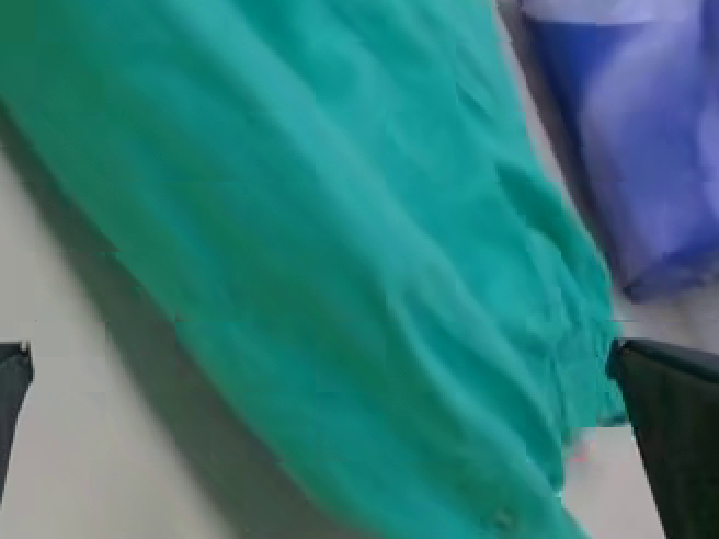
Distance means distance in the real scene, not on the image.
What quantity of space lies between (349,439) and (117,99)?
7.6cm

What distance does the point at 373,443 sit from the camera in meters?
0.164

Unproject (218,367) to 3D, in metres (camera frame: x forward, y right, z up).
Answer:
(0.162, -0.027, -0.018)

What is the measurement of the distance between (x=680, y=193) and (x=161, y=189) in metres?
0.372

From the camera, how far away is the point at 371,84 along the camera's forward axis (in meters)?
0.240

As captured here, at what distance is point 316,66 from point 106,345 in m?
0.101

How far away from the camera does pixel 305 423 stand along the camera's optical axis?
0.163m

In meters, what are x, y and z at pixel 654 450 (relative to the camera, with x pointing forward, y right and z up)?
(0.100, 0.032, -0.020)

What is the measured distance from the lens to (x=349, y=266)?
0.508 feet

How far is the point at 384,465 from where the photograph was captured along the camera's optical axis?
165 mm

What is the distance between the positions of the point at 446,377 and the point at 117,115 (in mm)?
78

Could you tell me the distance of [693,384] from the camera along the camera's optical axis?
90 millimetres

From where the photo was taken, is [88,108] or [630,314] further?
[630,314]

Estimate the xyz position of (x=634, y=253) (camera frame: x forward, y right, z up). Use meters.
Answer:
(0.479, 0.142, 0.008)

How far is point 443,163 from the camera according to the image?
0.251 metres

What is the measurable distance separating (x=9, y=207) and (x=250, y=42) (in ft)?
0.180

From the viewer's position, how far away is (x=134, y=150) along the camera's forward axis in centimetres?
15.5

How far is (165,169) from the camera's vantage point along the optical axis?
0.508 feet

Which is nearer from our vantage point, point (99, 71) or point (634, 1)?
point (99, 71)

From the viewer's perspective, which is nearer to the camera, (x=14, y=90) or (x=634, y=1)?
(x=14, y=90)

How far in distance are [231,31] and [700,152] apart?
0.373 m
